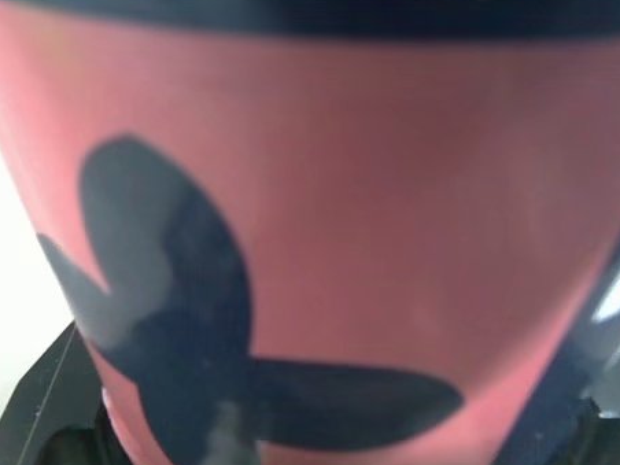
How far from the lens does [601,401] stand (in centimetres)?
6.5

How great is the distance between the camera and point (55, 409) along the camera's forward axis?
0.195 ft

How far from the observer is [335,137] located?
0.133 ft

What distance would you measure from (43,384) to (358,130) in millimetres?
49

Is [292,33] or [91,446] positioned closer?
[292,33]

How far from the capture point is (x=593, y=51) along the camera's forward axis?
1.59 inches

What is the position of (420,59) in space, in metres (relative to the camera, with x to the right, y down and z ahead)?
(0.008, -0.012, 0.039)

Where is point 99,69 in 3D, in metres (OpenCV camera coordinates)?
(-0.016, -0.013, 0.041)

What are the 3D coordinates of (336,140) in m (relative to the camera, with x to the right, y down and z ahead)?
(0.002, -0.007, 0.041)

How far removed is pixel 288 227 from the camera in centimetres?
4.4

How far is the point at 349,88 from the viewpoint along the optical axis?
1.54 inches

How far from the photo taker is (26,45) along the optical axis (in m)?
0.042

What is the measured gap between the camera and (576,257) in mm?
50

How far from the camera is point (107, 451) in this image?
0.060 metres

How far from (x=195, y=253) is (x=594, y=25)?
35 mm

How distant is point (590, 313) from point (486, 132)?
0.026m

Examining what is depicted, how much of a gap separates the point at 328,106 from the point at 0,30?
0.028 meters
